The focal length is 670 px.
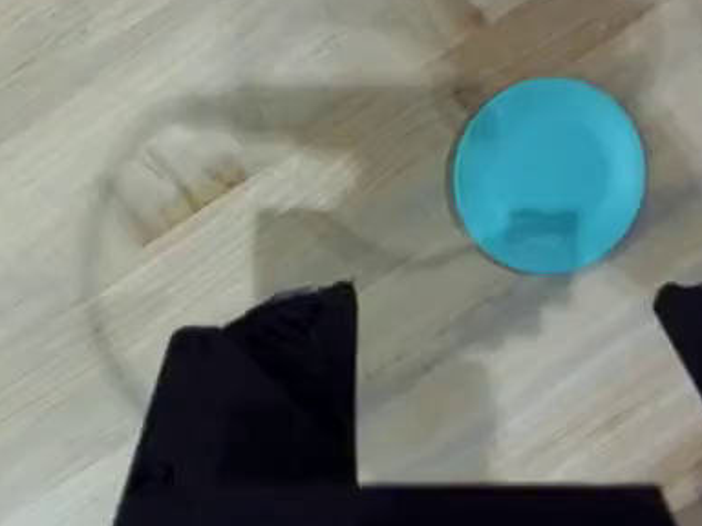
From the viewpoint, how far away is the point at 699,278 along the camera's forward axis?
0.41 meters

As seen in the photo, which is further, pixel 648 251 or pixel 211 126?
pixel 648 251

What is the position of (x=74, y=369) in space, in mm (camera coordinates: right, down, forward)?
(-162, 63, 393)

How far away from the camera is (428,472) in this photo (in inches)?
16.46

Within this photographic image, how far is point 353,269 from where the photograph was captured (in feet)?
1.30

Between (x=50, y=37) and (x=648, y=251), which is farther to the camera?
(x=648, y=251)

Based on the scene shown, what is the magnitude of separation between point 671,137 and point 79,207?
353 millimetres

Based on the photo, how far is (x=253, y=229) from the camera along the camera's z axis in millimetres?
390

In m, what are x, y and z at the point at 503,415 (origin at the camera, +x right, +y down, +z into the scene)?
(0.095, 0.095, 0.416)

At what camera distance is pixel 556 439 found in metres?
0.42

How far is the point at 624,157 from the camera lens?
0.39 metres

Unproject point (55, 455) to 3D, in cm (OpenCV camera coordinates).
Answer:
(-17.5, 11.5, 39.9)

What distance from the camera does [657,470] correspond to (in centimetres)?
42.7

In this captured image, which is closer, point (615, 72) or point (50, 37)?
point (50, 37)

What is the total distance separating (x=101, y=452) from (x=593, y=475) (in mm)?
305

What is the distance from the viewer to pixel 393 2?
38.0 centimetres

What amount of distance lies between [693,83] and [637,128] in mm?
44

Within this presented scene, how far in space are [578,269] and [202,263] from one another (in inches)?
8.95

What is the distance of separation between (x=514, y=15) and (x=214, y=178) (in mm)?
198

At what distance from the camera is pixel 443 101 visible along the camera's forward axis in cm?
38.8

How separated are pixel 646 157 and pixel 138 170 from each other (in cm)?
30.2
